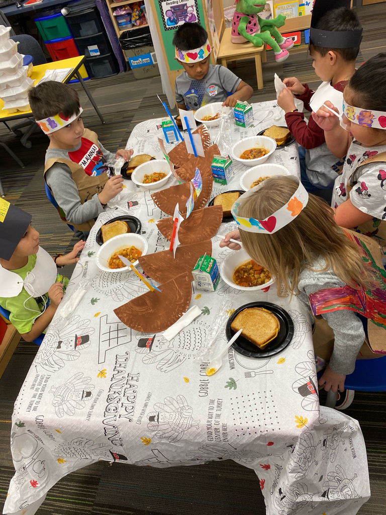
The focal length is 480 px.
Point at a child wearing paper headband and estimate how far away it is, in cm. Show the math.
Position in the image: (73, 156)
Opposite edges: (48, 81), (93, 224)
Size in pixels = sqrt((93 - 48)^2 + (224 - 81)^2) = 150 px
Real size: about 54.9 cm
Distance = focal length * real size / size in pixels = 480 * 54.9 / 150 = 175.7 cm
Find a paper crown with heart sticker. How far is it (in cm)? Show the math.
Position in the image: (275, 216)
Opposite edges: (236, 222), (307, 199)
Size in pixels = sqrt((307 - 236)^2 + (222 - 199)^2) = 75 px
Real size: about 16.8 cm
Distance = focal length * real size / size in pixels = 480 * 16.8 / 75 = 107.5 cm
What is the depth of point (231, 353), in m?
1.15
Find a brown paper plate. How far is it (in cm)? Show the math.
Position in the image: (158, 306)
Opposite edges: (125, 324), (191, 288)
Size in pixels = sqrt((191 - 125)^2 + (324 - 288)^2) = 75 px
Real size: about 19.6 cm
Distance = focal length * real size / size in pixels = 480 * 19.6 / 75 = 125.4 cm
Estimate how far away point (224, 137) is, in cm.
178.5
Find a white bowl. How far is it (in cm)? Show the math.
Position in the image: (234, 264)
Opposite edges: (225, 258), (257, 289)
Size in pixels = sqrt((257 - 225)^2 + (289 - 258)^2) = 45 px
Real size: about 12.2 cm
Distance = focal length * real size / size in pixels = 480 * 12.2 / 45 = 130.1 cm
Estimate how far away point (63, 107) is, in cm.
170.4
